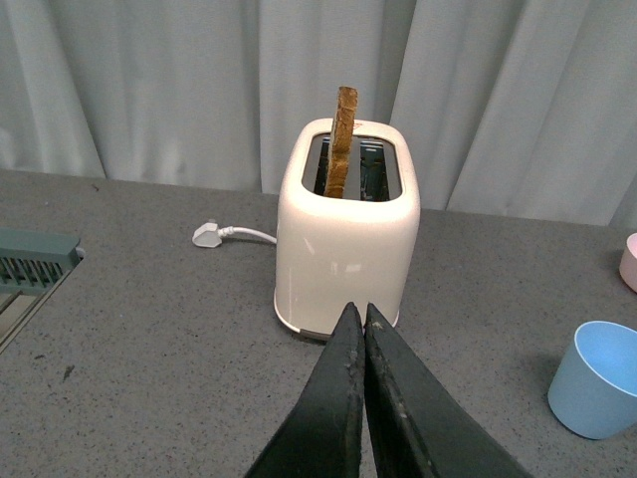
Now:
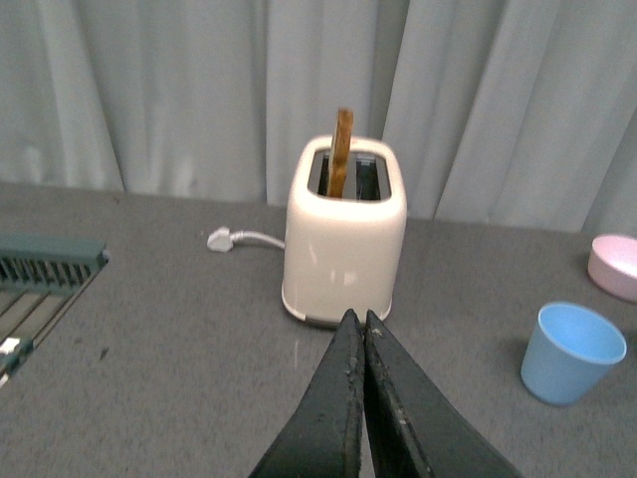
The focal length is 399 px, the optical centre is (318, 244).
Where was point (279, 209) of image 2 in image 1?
[275, 199]
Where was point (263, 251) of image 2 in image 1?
[255, 247]
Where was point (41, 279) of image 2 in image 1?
[10, 276]
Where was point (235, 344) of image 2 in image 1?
[219, 360]
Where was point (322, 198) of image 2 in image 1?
[320, 196]
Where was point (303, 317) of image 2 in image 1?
[297, 328]
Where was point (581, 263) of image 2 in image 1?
[611, 262]
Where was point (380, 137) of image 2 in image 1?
[388, 122]
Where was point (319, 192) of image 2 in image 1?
[316, 189]
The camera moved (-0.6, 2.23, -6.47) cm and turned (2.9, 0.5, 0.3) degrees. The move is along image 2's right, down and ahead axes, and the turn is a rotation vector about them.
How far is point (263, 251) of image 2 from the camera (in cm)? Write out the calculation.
Match in image 1: (255, 247)
Lens distortion: small
Without the rotation = (255, 247) rotated by (-2.9, -0.5, -0.3) degrees = (251, 268)
Shift in y = 268 − 251 = 17 px
Pixels from centre = 268 − 244 = 24 px
Depth = (focal length × move down − pixels from centre × move ahead) / shift = (399 × 2.23 − 24 × (-6.47)) / 17 = (889.77 − (-155.28)) / 17 = 1045.05 / 17 = 61.5 cm
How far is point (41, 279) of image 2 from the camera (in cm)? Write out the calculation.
Match in image 1: (10, 276)
Lens distortion: small
Without the rotation = (10, 276) rotated by (-2.9, -0.5, -0.3) degrees = (3, 298)
Shift in x = 3 − 41 = -38 px
Pixels from centre = 3 − 318 = -315 px
Depth = (focal length × move right − pixels from centre × move ahead) / shift = (399 × (-0.6) − (-315) × (-6.47)) / (-38) = (-239.4 − 2038.05) / (-38) = -2277.45 / (-38) = 59.9 cm
